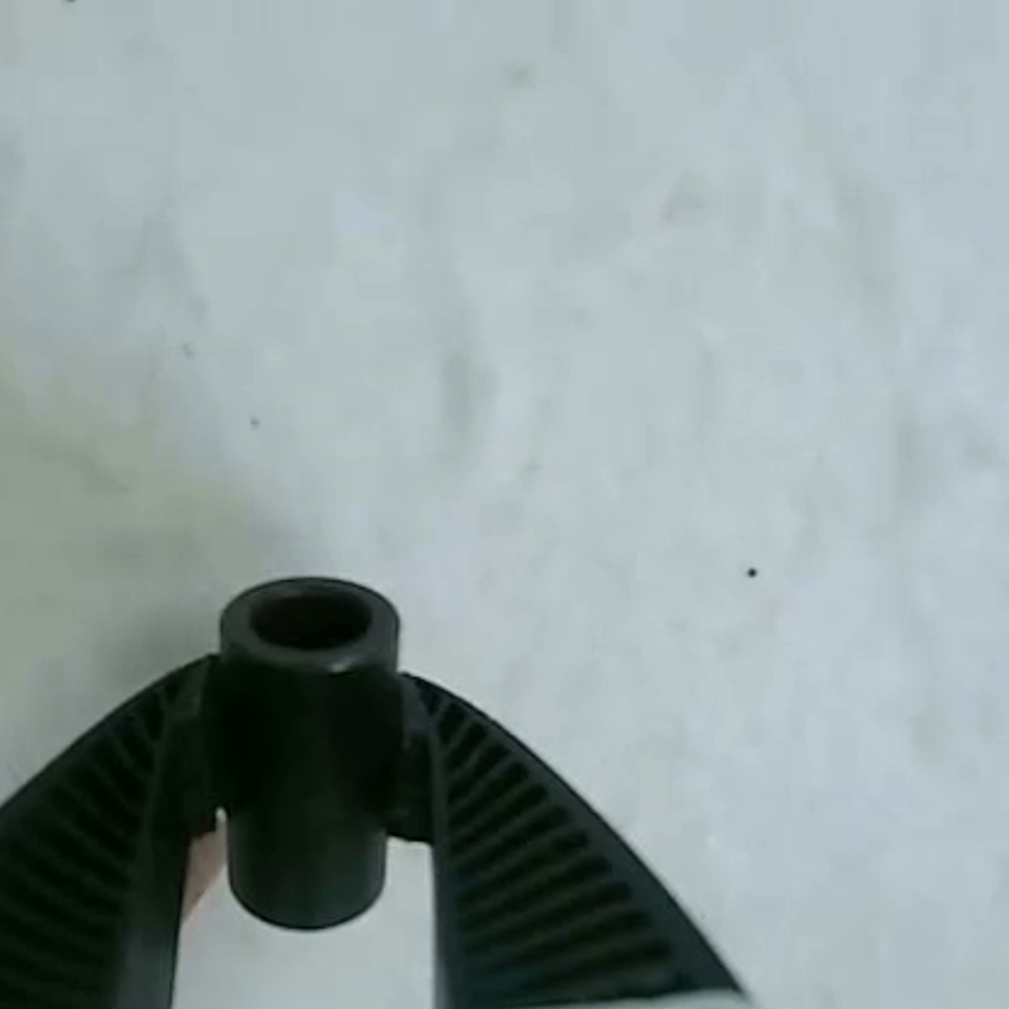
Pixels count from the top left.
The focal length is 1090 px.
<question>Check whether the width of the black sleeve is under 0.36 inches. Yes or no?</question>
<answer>no</answer>
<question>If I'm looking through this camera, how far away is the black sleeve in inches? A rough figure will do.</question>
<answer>5</answer>
